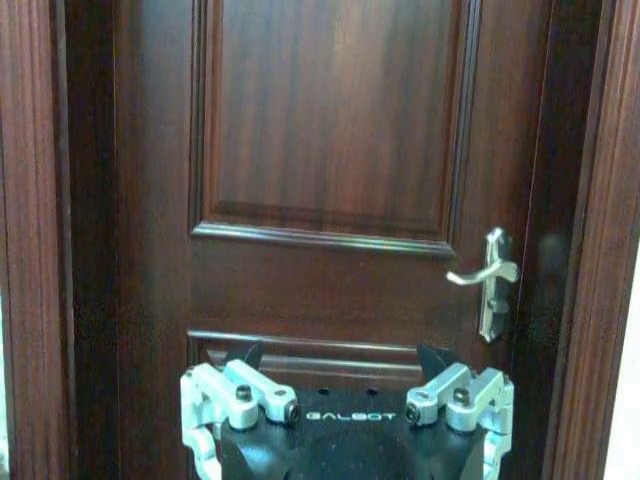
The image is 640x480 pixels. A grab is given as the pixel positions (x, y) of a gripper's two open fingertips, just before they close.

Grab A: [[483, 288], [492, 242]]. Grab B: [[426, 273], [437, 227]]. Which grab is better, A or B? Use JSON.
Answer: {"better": "A", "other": "misses"}

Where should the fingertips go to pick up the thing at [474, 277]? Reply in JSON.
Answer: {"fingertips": [[468, 249], [473, 294]]}

